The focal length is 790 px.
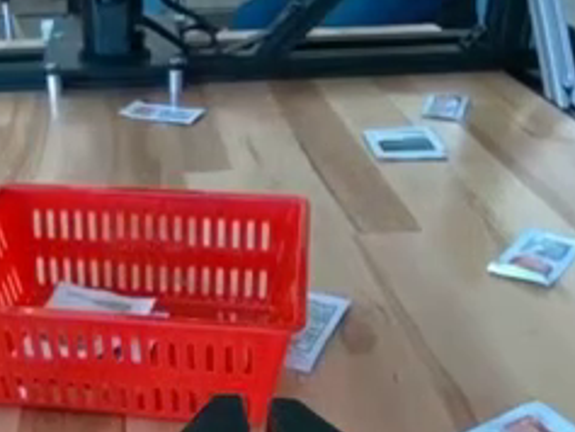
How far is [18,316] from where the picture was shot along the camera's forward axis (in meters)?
0.291

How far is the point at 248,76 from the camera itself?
745mm

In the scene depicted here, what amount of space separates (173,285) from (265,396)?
116 millimetres

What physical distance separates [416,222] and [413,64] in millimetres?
323

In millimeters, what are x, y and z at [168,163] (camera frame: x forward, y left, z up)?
(567, 87, 37)

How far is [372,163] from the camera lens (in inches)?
22.78

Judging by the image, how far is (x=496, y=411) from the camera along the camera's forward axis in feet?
1.098

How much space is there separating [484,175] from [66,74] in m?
0.368

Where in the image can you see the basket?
[117,297]

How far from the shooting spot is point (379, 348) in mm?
371

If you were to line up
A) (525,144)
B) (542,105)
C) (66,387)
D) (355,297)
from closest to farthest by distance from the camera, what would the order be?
1. (66,387)
2. (355,297)
3. (525,144)
4. (542,105)

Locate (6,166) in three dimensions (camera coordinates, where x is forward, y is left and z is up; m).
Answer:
(0.554, 0.203, 0.036)

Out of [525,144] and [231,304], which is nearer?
[231,304]

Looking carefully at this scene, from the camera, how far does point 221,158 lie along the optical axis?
57.5cm

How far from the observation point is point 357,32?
2.685 feet

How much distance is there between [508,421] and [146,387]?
149mm

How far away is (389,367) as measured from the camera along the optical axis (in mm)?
357
